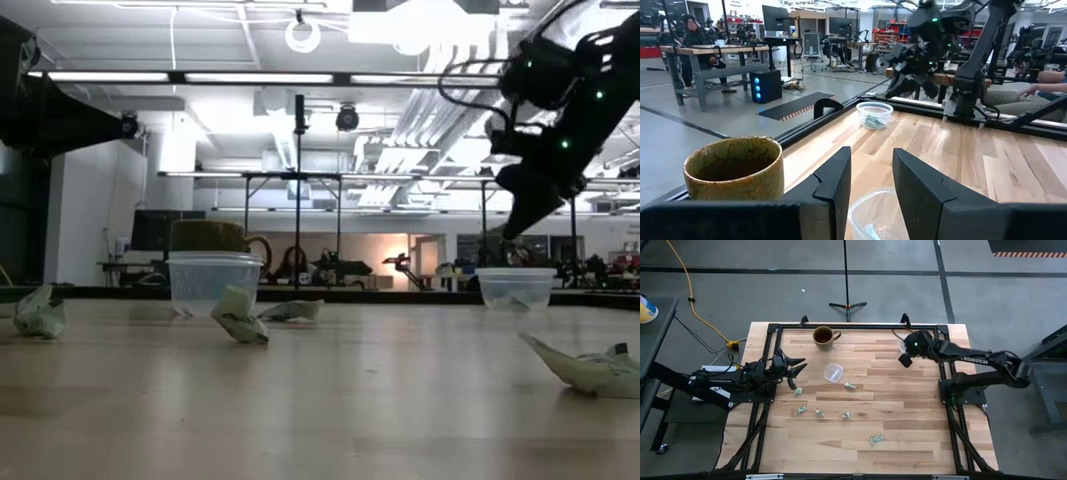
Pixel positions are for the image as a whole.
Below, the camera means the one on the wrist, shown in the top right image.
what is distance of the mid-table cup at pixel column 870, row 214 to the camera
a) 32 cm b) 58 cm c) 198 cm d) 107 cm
a)
